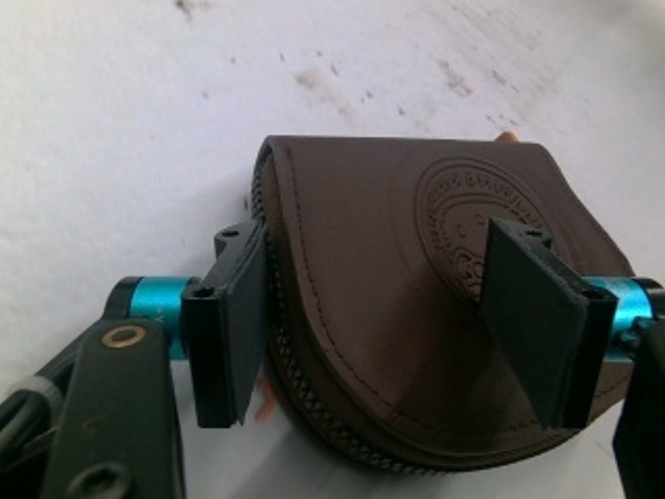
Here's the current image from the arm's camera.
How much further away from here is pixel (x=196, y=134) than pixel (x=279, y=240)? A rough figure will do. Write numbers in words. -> thirty-six millimetres
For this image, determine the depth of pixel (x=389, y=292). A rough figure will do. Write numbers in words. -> ninety-seven millimetres
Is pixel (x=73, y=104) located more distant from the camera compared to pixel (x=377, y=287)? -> yes
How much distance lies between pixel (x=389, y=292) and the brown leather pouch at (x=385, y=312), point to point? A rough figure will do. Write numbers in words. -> five millimetres
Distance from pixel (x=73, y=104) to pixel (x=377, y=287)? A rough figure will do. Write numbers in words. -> ninety-eight millimetres
